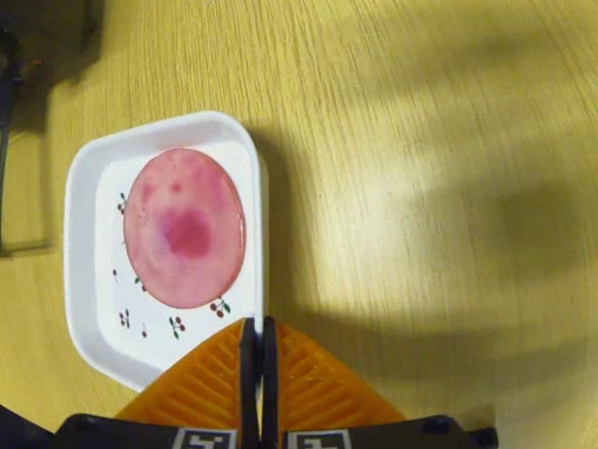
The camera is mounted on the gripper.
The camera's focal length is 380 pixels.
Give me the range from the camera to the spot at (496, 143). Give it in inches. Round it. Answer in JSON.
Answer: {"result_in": 5}
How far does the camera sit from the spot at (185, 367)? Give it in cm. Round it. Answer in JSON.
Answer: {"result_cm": 11}
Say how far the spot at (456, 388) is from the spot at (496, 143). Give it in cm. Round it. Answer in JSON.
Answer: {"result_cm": 12}
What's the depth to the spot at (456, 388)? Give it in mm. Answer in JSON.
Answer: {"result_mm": 139}
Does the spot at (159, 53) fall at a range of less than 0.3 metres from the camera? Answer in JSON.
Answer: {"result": true}
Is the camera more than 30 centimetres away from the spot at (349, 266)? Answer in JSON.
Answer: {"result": false}
